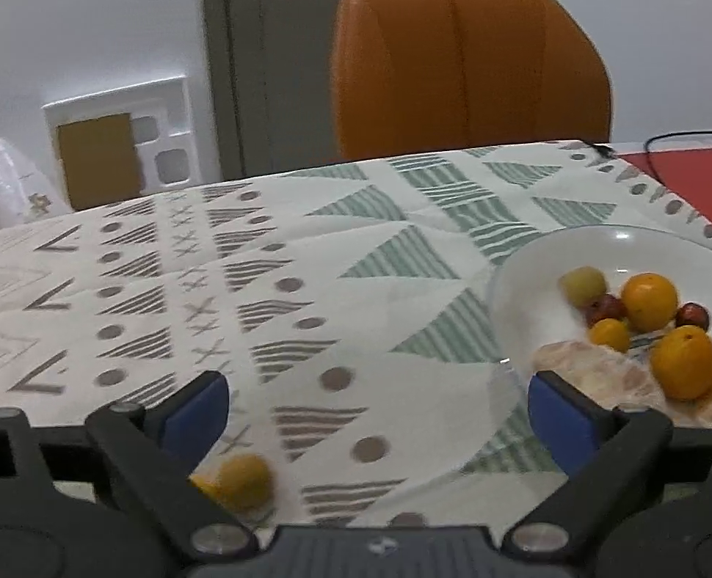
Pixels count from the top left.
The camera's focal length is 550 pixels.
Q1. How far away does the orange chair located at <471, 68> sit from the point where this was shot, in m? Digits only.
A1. 0.760

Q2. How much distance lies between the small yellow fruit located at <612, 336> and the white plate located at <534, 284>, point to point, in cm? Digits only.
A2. 6.1

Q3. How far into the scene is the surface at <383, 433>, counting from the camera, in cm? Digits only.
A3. 26.7

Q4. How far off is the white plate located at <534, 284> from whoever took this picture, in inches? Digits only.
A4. 12.7

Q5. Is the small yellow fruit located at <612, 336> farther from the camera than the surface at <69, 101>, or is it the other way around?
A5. surface at <69, 101>

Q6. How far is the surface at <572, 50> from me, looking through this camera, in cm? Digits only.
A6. 74.5

